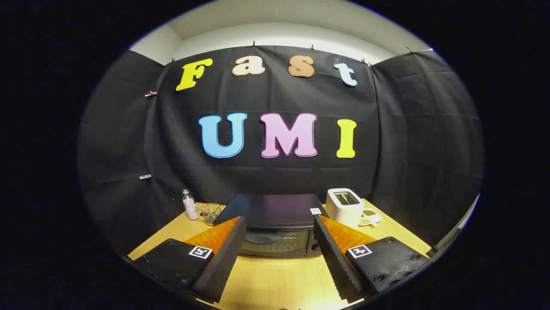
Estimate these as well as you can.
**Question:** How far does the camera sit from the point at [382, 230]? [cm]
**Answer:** Roughly 41.9 centimeters from the viewpoint.

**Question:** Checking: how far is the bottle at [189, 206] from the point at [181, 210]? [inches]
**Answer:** Straight line: 17.2 inches.

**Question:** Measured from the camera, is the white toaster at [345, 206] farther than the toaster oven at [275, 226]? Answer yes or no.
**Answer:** Yes.

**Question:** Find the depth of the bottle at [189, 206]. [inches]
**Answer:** About 21.4 inches from the camera.

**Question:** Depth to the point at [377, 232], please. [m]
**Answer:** Roughly 0.424 meters from the viewpoint.

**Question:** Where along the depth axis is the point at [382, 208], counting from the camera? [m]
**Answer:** 0.961 meters or so.

